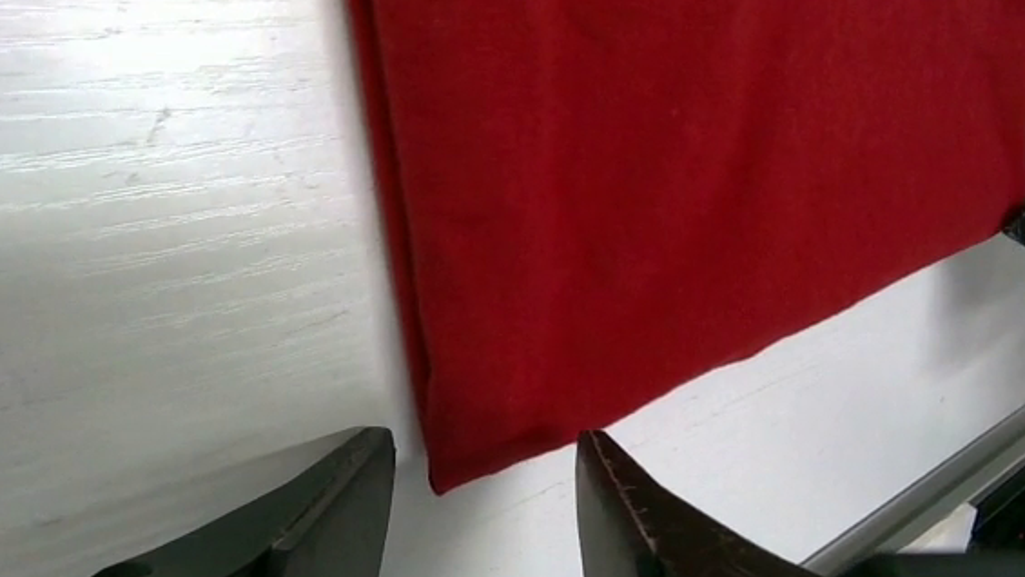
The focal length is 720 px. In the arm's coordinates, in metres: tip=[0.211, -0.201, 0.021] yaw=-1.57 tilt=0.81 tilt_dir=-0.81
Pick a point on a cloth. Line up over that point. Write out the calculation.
Cloth: pixel (661, 144)
Where the gripper would land: (459, 431)
Gap right in the image ≈ 0.057 m
Gap up in the image ≈ 0.058 m
Image right, in the arm's axes = (cos(yaw), sin(yaw)) = (cos(-1.57), sin(-1.57)) = (0.001, -1.000)
Image up, in the arm's axes = (-sin(yaw), cos(yaw)) = (1.000, 0.001)
Move = gap right × image right + gap up × image up = 0.057 × (0.001, -1.000) + 0.058 × (1.000, 0.001) = (0.058, -0.057) m
Target = tip + move = (0.211, -0.201) + (0.058, -0.057) = (0.269, -0.258) m
Distance to move = √(0.058² + (-0.057)²) = 0.081 m
Lined up before the move (within 0.02 m)? 0.081 ≥ 0.02, so no
